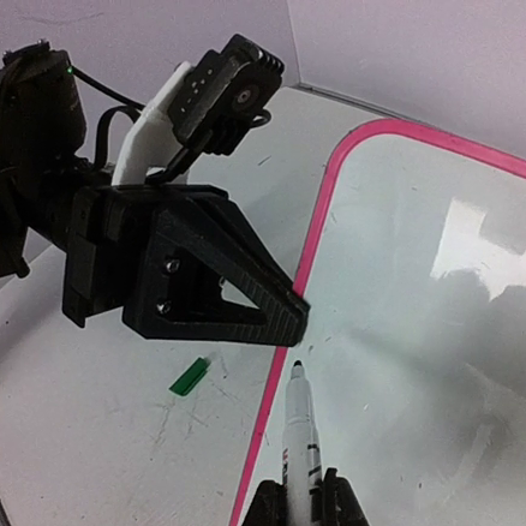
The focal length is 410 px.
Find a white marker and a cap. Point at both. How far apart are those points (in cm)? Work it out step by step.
White marker: at (299, 446), depth ≈ 10.2 cm
Cap: at (191, 376), depth ≈ 37.2 cm
Difference in the image plane ≈ 11.0 cm
Depth difference = 37.2 − 10.2 = 27.0 cm
Total distance = √(difference in the image plane² + depth difference²) = √(11.0² + 27.0²) = 29.2 cm
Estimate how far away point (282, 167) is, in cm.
55.2
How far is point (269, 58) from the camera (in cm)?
16.1
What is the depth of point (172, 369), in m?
0.383
